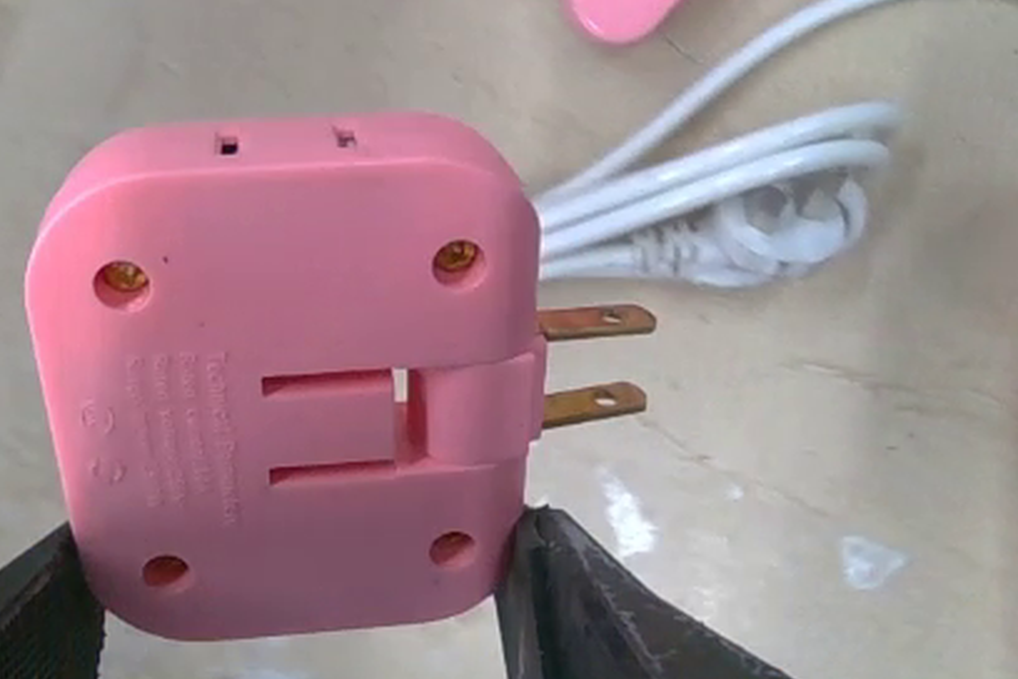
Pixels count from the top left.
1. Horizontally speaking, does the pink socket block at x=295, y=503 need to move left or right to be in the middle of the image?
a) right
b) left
a
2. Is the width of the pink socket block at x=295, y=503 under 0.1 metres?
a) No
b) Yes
b
